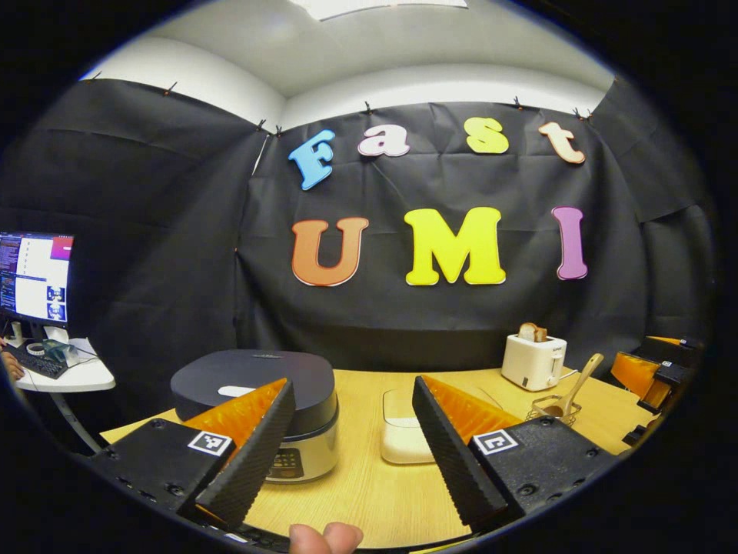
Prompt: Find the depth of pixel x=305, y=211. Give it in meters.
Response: 0.945

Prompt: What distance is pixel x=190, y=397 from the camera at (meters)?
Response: 0.159

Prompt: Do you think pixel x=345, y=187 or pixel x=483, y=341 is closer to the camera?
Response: pixel x=483, y=341

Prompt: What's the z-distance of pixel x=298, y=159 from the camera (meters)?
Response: 0.996

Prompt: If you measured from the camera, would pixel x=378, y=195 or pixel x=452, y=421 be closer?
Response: pixel x=452, y=421

